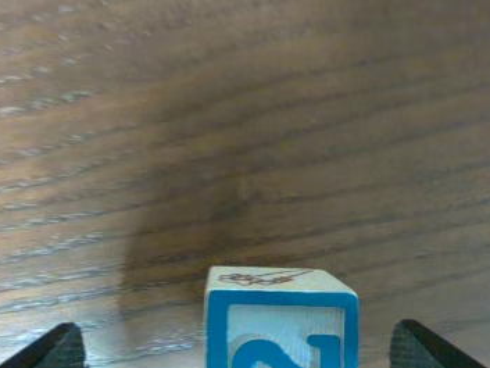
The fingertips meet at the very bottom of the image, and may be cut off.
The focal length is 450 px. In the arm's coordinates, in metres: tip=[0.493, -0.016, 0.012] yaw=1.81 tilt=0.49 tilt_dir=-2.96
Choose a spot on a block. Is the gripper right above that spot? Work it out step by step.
Block: pixel (281, 311)
Spot straight below the gripper: (231, 357)
Error right in the picture ≈ 0.009 m
Error up in the picture ≈ 0.011 m
Picture right, in the arm's axes = (cos(yaw), sin(yaw)) = (cos(1.81), sin(1.81)) = (-0.237, 0.972)
Picture up, in the arm's axes = (-sin(yaw), cos(yaw)) = (-0.972, -0.237)
Move = error right · picture right + error up · picture up = 0.009 · (-0.237, 0.972) + 0.011 · (-0.972, -0.237) = (-0.013, 0.006) m
Target = tip + move = (0.493, -0.016) + (-0.013, 0.006) = (0.480, -0.010) m
Length of the move = √((-0.013)² + 0.006²) = 0.014 m
Lined up (within 0.02 m)? 0.014 < 0.02, so yes
